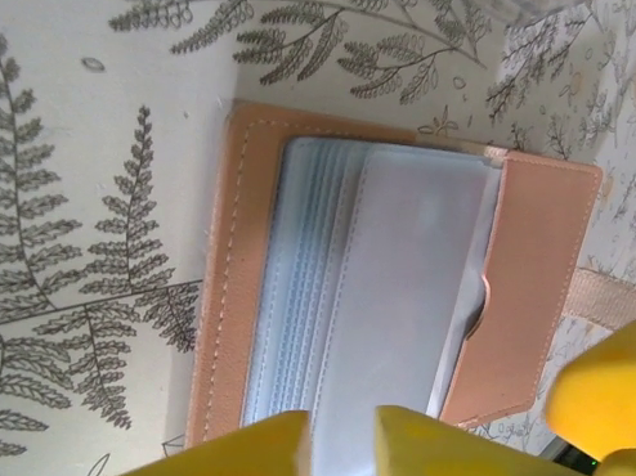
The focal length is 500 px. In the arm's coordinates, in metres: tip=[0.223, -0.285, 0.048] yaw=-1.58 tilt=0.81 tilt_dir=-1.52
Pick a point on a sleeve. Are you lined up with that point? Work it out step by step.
Sleeve: at (394, 313)
Spot straight below the gripper: (270, 383)
Error right in the image ≈ 0.036 m
Error up in the image ≈ 0.004 m
Image right, in the arm's axes = (cos(yaw), sin(yaw)) = (cos(-1.58), sin(-1.58)) = (-0.009, -1.000)
Image up, in the arm's axes = (-sin(yaw), cos(yaw)) = (1.000, -0.009)
Move = error right · image right + error up · image up = 0.036 · (-0.009, -1.000) + 0.004 · (1.000, -0.009) = (0.004, -0.036) m
Target = tip + move = (0.223, -0.285) + (0.004, -0.036) = (0.227, -0.321) m
Distance to move = √(0.004² + (-0.036)²) = 0.036 m
Lined up (within 0.02 m)? 0.036 ≥ 0.02, so no
